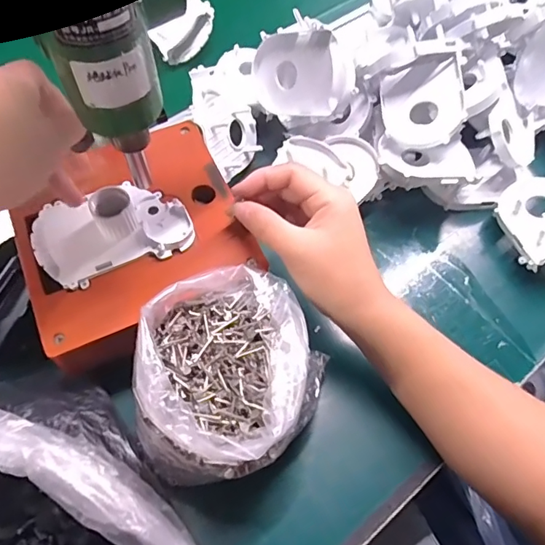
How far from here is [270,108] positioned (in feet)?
1.40

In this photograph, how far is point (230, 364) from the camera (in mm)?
278

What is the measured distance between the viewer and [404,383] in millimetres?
313

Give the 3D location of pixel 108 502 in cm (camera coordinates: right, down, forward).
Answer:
(-8.9, 12.5, 26.0)

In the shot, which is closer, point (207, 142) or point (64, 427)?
point (64, 427)

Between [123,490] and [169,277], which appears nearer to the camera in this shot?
[123,490]

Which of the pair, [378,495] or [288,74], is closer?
[378,495]

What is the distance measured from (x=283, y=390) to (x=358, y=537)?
13.1 cm

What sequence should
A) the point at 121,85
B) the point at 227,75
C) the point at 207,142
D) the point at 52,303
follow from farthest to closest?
the point at 227,75, the point at 207,142, the point at 52,303, the point at 121,85

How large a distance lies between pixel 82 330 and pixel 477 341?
291mm

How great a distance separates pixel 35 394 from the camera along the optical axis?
1.038 feet

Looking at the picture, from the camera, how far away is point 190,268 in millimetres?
326

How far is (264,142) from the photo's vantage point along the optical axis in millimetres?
452

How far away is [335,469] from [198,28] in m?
0.44

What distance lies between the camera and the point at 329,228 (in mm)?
291

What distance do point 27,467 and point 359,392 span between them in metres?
0.22

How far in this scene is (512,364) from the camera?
36.7 centimetres

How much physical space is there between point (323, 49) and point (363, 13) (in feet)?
0.75

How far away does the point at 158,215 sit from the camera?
0.34m

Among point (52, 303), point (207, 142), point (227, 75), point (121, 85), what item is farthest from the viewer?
point (227, 75)

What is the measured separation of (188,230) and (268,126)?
16.7 cm

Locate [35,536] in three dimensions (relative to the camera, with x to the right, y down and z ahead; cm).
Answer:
(-13.8, 15.4, 28.1)

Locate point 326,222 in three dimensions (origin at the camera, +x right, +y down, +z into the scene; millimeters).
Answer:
(33, -31, 293)
